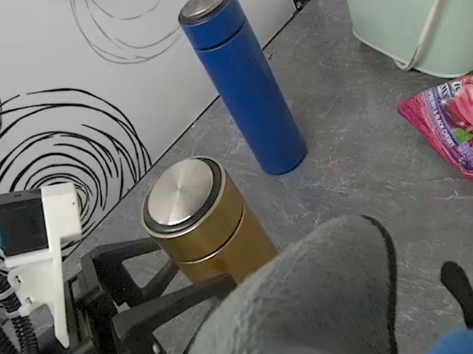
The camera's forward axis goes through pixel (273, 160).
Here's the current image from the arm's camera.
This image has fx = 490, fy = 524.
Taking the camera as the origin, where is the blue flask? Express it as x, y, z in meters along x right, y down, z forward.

(-0.050, -0.122, 0.481)

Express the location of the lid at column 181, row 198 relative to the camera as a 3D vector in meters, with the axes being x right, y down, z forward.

(-0.059, 0.026, 0.340)

